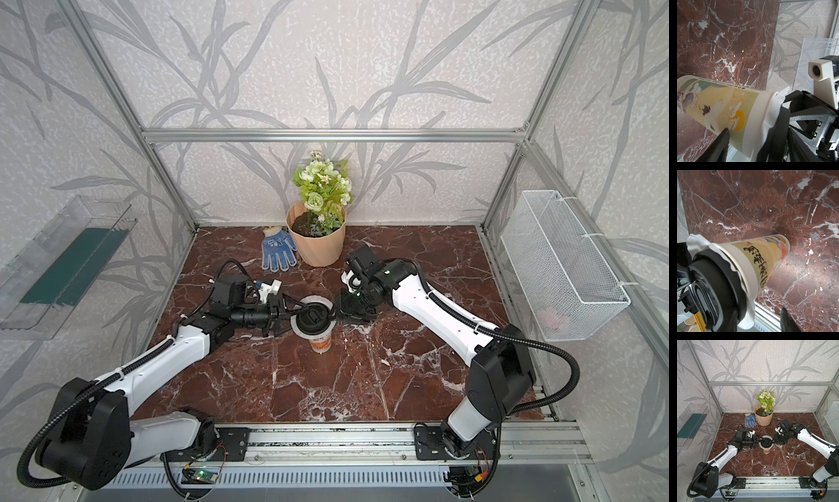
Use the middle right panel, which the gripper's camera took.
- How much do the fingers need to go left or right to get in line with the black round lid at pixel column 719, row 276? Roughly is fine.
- 4 cm to the left or so.
